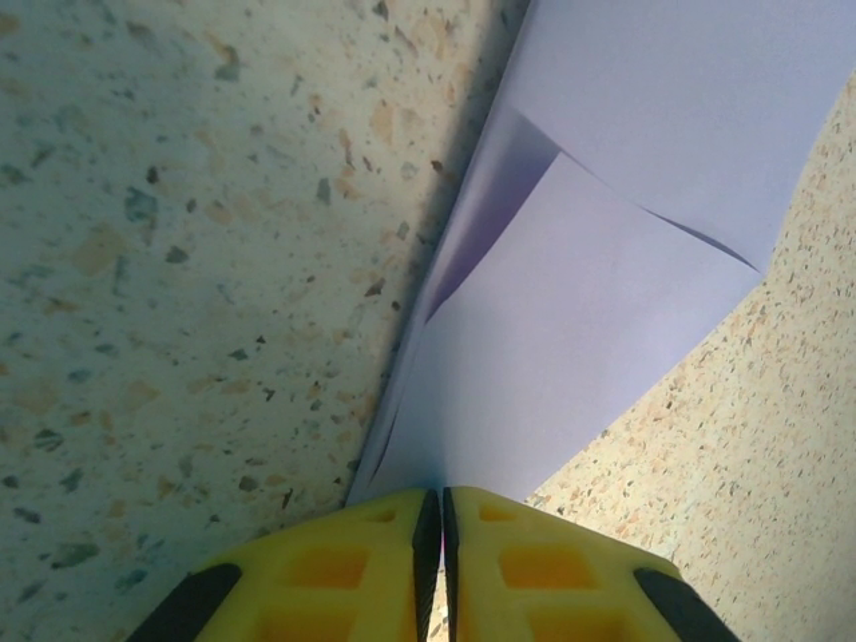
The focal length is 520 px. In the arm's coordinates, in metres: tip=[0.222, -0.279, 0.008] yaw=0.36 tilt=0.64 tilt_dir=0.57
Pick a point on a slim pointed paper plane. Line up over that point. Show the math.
Slim pointed paper plane: pixel (652, 127)
Where the gripper would land: (435, 511)
Gap right in the image ≈ 0.051 m
Gap up in the image ≈ 0.064 m
Image right, in the arm's axes = (cos(yaw), sin(yaw)) = (cos(0.36), sin(0.36)) = (0.936, 0.352)
Image up, in the arm's axes = (-sin(yaw), cos(yaw)) = (-0.352, 0.936)
Move = gap right * image right + gap up * image up = 0.051 * (0.936, 0.352) + 0.064 * (-0.352, 0.936) = (0.025, 0.078) m
Target = tip + move = (0.222, -0.279) + (0.025, 0.078) = (0.247, -0.201) m
Length of the move = sqrt(0.025^2 + 0.078^2) = 0.082 m
Lined up to begin with (within 0.02 m)? 0.082 >= 0.02, so no
